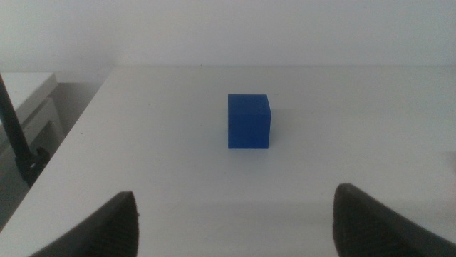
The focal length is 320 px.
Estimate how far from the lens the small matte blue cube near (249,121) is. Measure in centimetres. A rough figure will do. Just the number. 37
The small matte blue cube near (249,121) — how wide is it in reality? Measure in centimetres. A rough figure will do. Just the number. 5
